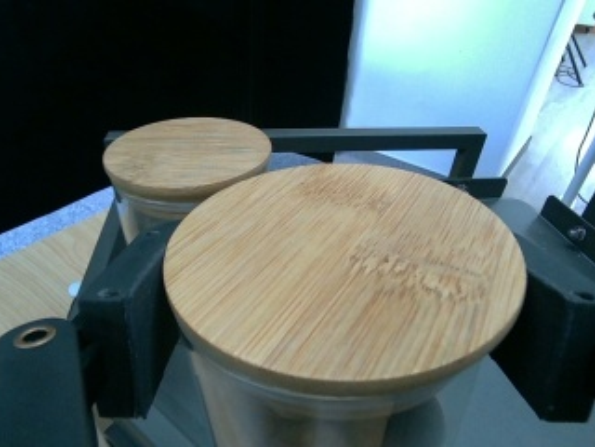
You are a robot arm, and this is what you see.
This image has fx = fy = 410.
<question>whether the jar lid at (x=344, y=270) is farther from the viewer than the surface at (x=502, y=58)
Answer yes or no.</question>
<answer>no</answer>
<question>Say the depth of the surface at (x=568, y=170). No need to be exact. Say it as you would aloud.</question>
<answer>one hundred ninety-seven centimetres</answer>
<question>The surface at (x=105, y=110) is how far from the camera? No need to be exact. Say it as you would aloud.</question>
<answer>one hundred four centimetres</answer>
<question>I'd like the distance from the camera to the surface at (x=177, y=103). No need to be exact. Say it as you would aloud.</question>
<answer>one hundred nineteen centimetres</answer>
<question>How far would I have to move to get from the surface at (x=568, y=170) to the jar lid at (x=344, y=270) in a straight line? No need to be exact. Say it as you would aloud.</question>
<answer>two hundred thirty-one centimetres</answer>
